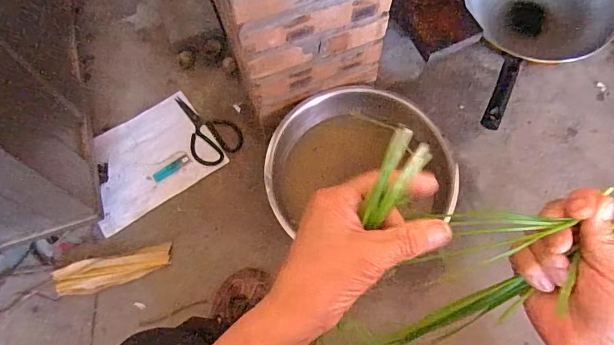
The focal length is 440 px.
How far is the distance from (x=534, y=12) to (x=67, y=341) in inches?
44.62

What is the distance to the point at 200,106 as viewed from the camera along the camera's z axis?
89.5 centimetres

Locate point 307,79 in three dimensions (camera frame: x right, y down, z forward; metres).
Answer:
(0.000, -0.163, 0.760)

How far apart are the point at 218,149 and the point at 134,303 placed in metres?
0.320

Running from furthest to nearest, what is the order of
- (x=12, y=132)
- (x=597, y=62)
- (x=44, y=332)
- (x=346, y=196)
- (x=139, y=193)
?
(x=597, y=62) → (x=139, y=193) → (x=44, y=332) → (x=12, y=132) → (x=346, y=196)

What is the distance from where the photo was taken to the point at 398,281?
75.8cm

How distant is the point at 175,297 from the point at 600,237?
0.680m

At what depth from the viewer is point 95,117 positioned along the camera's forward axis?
0.871 m

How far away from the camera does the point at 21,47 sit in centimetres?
63.1

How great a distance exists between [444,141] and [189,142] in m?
0.485

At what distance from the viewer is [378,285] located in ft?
2.498

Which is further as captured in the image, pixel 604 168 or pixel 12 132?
pixel 604 168

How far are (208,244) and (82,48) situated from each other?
0.508m

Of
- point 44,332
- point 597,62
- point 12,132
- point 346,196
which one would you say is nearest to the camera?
point 346,196

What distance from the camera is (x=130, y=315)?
76.8cm

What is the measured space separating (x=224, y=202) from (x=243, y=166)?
81mm

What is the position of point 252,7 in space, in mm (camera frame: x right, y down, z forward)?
(-72, -216, 566)

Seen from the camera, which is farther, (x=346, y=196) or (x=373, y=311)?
(x=373, y=311)

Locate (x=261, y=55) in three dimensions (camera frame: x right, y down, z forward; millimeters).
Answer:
(-68, -176, 652)

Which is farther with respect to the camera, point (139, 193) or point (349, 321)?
point (139, 193)

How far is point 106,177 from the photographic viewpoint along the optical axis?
83.3cm

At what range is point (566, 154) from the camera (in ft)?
2.858

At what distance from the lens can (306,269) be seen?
0.266m
